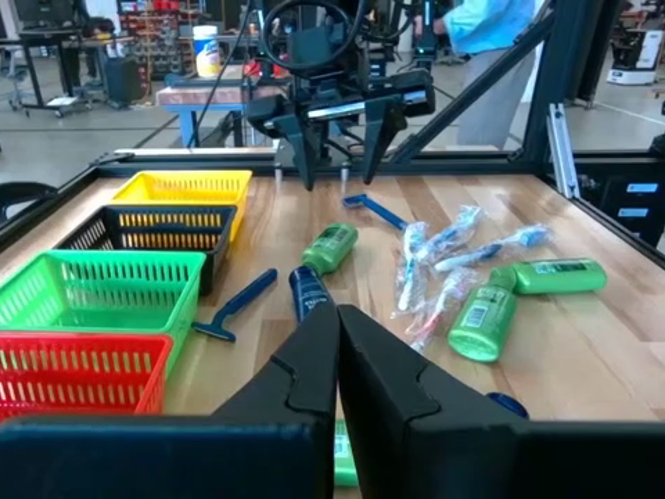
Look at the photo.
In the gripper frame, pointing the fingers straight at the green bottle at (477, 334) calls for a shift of 5 in to the right and 5 in down.
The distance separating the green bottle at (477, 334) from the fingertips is 10 in.
